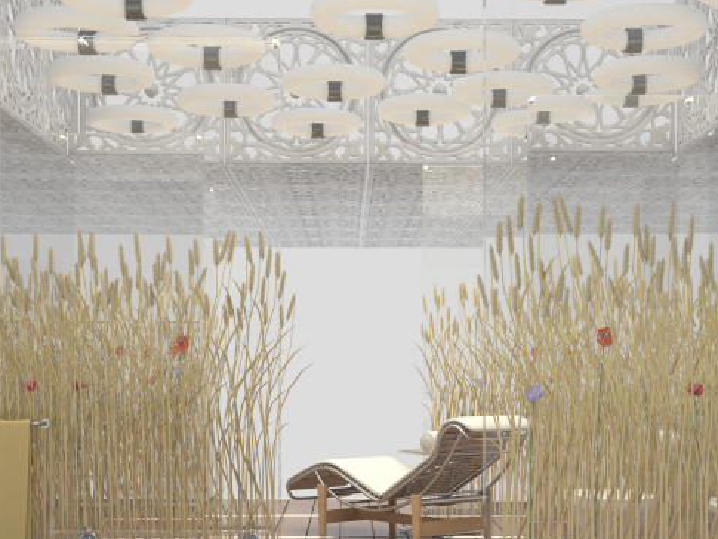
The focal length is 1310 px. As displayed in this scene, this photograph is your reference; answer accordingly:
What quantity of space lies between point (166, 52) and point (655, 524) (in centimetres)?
306

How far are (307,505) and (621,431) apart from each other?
5964mm

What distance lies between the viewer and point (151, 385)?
19.6 ft

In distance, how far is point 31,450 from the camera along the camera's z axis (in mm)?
5933

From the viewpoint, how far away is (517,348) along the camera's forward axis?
4.74m

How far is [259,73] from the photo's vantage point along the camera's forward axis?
19.9 feet

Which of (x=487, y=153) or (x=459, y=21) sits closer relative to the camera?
(x=487, y=153)

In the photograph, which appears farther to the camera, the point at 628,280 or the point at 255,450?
the point at 255,450

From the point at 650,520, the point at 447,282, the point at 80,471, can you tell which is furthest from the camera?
the point at 447,282

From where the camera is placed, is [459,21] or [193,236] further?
[459,21]

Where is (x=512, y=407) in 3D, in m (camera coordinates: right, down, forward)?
(0.56, 0.50, 4.72)

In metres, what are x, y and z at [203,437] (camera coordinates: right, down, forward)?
(-0.71, 0.77, 5.94)

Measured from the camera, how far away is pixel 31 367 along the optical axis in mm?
5961

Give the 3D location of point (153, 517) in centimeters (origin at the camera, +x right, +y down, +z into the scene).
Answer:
(-94, 113, 592)

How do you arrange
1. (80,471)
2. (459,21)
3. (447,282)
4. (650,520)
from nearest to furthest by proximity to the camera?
(650,520) → (80,471) → (447,282) → (459,21)

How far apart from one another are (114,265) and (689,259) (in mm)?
2617

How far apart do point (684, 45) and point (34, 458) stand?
3.32 meters

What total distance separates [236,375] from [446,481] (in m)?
2.62

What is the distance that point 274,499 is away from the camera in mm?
5927

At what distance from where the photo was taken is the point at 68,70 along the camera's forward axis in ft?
19.9

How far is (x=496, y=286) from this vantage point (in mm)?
4755

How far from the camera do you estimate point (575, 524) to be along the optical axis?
469 centimetres

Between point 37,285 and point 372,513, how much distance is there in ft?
10.9
